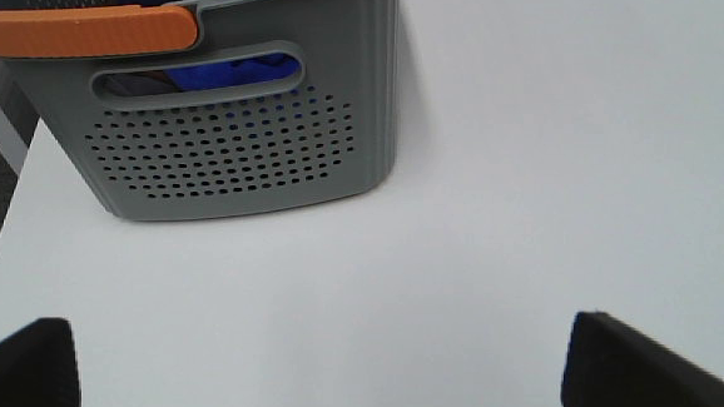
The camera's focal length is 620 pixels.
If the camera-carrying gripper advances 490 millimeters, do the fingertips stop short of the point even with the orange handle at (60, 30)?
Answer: no
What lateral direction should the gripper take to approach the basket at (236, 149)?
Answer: left
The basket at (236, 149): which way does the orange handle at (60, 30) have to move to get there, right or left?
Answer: right
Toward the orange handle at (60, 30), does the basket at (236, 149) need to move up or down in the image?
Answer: up
